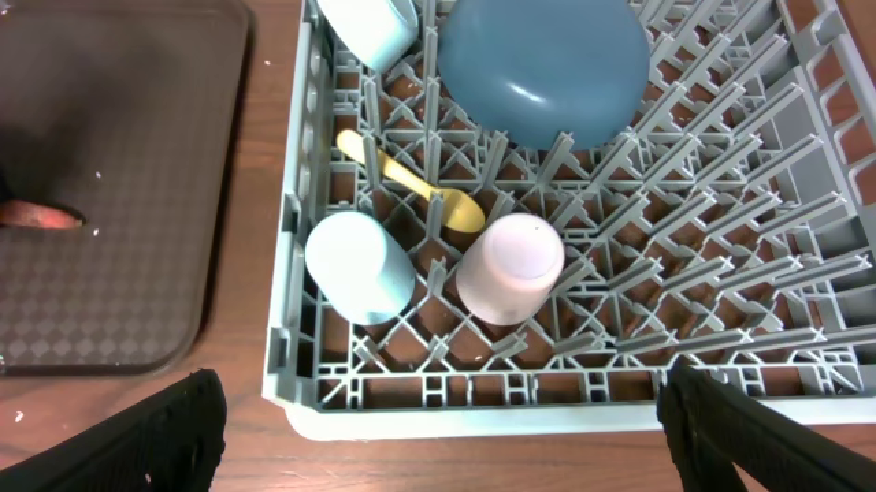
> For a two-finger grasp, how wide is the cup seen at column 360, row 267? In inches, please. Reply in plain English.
Around 2.3 inches across.
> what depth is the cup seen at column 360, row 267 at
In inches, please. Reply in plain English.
I'd say 11.6 inches.
